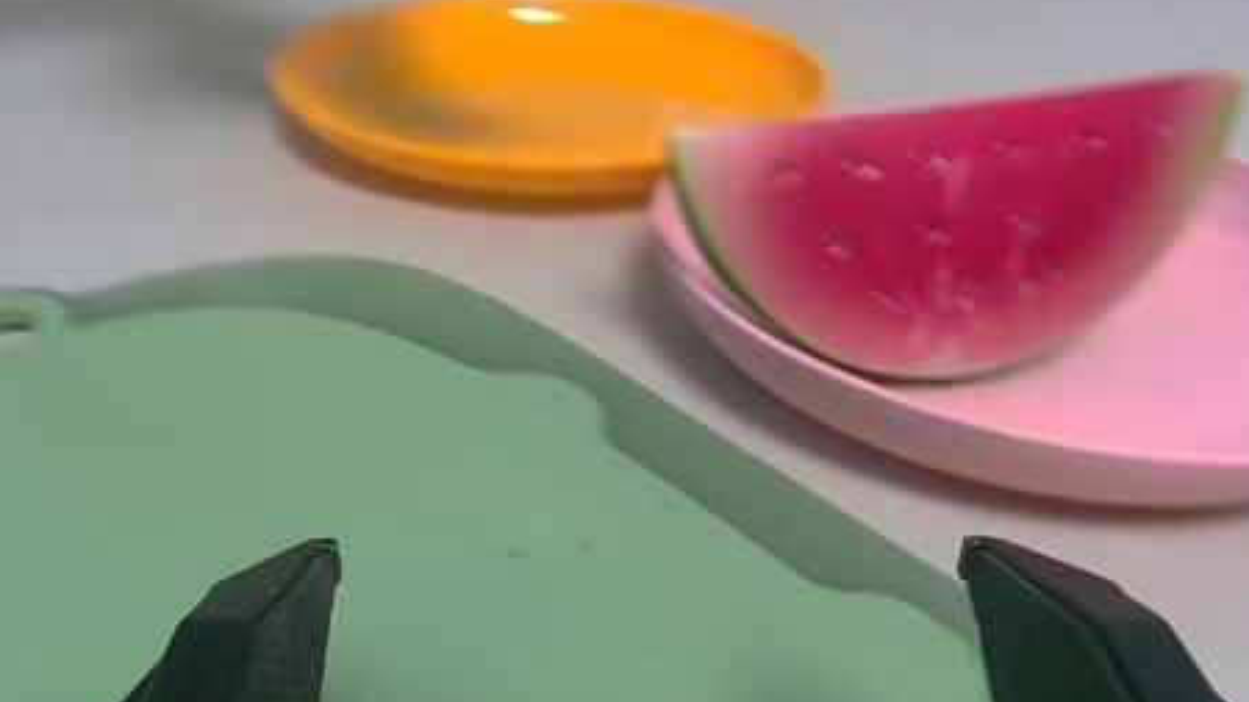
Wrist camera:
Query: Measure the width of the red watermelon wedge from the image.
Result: 0.059 m
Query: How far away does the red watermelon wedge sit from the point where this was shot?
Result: 0.241 m
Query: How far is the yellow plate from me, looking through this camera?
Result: 0.434 m
